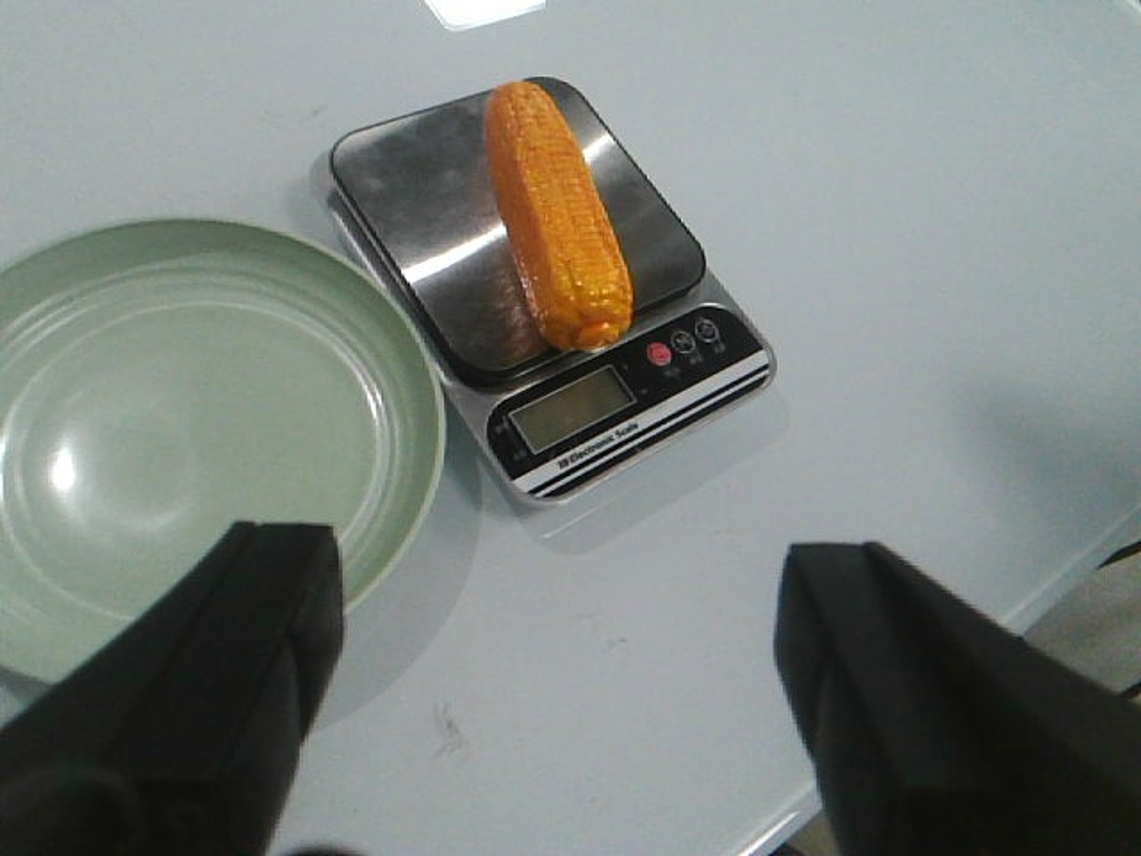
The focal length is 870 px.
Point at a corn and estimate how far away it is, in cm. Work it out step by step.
Position in the image: (560, 232)
Opposite edges: (507, 229), (600, 201)
Size in pixels = sqrt((600 - 507)^2 + (229 - 201)^2) = 97 px
True size ≈ 4.1 cm
Distance from the camera = focal length * true size / size in pixels = 870 * 4.1 / 97 = 36.8 cm
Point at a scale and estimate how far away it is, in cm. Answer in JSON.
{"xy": [560, 418], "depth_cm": 36.9}
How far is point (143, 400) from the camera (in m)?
0.353
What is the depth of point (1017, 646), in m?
0.082
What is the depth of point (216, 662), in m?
0.082
